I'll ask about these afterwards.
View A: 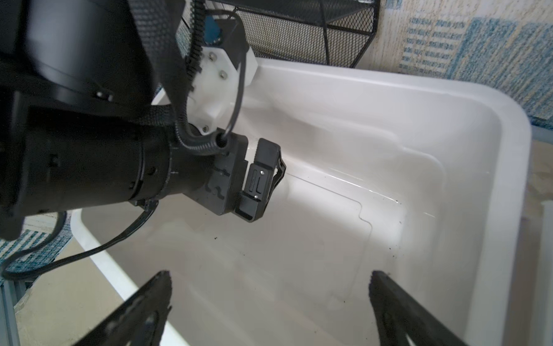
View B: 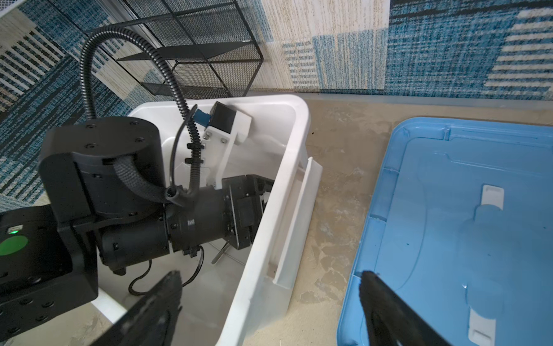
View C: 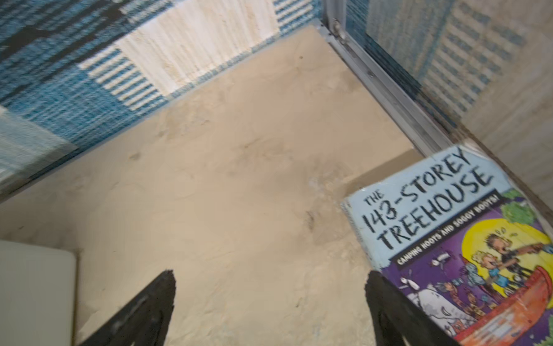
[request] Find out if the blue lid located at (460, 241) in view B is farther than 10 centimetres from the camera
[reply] Yes
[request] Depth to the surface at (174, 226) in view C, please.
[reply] 28 centimetres
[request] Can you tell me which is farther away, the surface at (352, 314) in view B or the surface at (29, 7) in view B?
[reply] The surface at (29, 7) in view B
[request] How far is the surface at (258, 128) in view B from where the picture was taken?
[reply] 27 centimetres
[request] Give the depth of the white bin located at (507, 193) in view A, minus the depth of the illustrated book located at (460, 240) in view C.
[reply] -7 centimetres
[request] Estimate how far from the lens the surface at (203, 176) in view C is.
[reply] 30 centimetres
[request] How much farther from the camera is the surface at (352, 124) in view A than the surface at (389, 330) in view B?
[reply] 14 centimetres
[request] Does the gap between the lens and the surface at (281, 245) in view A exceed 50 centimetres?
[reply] No
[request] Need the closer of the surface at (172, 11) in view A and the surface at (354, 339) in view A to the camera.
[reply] The surface at (172, 11) in view A
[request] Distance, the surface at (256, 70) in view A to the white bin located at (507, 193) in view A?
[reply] 22 centimetres
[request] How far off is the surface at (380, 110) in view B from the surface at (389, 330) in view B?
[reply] 37 centimetres
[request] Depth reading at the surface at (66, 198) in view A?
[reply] 10 centimetres
